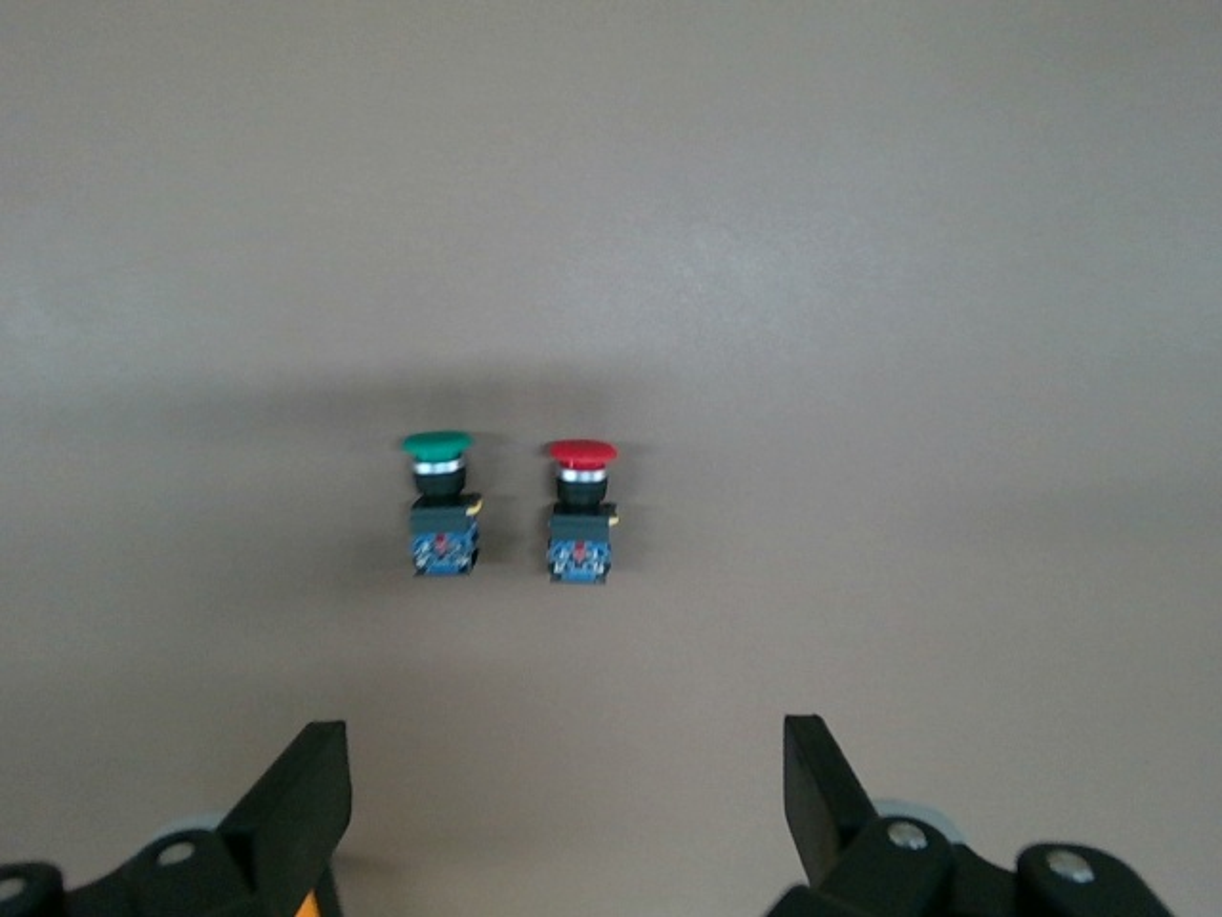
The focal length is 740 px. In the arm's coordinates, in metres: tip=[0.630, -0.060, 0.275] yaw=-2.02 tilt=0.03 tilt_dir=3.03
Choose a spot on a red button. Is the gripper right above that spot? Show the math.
Red button: pixel (583, 505)
Spot straight below the gripper: (586, 501)
Offset right in the picture ≈ -0.002 m
Offset up in the picture ≈ -0.003 m
Picture right, in the arm's axes = (cos(yaw), sin(yaw)) = (cos(-2.02), sin(-2.02)) = (-0.434, -0.901)
Picture up, in the arm's axes = (-sin(yaw), cos(yaw)) = (0.901, -0.434)
Move = offset right · picture right + offset up · picture up = -0.002 · (-0.434, -0.901) + (-0.003) · (0.901, -0.434) = (-0.002, 0.003) m
Goal = tip + move = (0.630, -0.060) + (-0.002, 0.003) = (0.628, -0.057) m
Length of the move = √((-0.002)² + 0.003²) = 0.004 m
Lined up (within 0.02 m)? 0.004 < 0.02, so yes
